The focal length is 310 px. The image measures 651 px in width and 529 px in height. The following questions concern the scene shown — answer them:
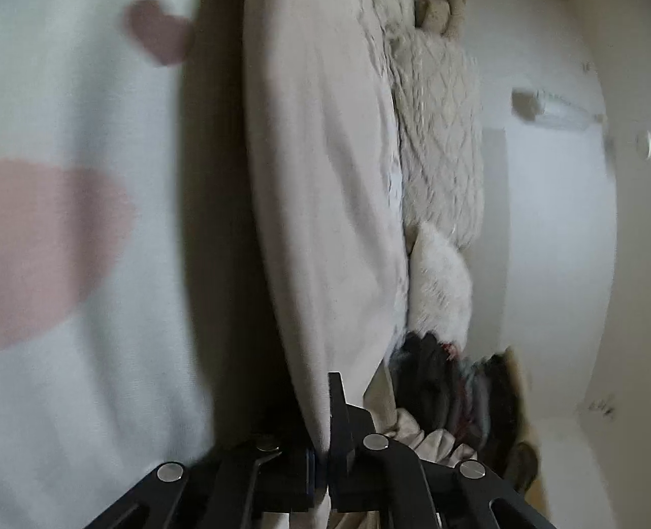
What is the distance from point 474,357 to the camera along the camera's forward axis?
4.141ft

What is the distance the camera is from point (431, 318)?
2.199 ft

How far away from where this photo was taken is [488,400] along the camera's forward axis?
38.7 centimetres

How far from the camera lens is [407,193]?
0.74m

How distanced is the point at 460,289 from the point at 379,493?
2.515 ft

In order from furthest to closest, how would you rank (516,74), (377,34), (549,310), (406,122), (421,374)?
1. (549,310)
2. (516,74)
3. (406,122)
4. (377,34)
5. (421,374)

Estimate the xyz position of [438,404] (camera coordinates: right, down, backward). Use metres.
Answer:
(0.147, 0.175, -0.352)

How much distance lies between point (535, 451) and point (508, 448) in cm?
3.9

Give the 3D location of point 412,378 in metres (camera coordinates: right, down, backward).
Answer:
(0.131, 0.167, -0.429)

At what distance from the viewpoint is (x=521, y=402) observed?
33.8 centimetres

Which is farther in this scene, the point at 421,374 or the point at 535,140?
the point at 535,140

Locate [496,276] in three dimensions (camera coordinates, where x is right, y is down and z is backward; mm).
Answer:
(716, 33, -1172)

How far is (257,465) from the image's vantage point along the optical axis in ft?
0.21

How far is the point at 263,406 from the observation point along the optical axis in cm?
9.4

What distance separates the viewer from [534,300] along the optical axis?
1.14 meters

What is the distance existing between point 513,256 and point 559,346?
1.700ft

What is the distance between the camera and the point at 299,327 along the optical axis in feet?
0.24

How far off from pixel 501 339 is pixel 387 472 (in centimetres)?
141.8

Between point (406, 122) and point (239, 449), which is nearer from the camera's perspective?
point (239, 449)

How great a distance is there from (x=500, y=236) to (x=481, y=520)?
51.29 inches

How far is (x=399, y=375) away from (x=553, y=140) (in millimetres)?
1214

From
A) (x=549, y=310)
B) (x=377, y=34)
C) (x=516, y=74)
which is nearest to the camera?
(x=377, y=34)

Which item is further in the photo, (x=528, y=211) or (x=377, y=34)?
(x=528, y=211)
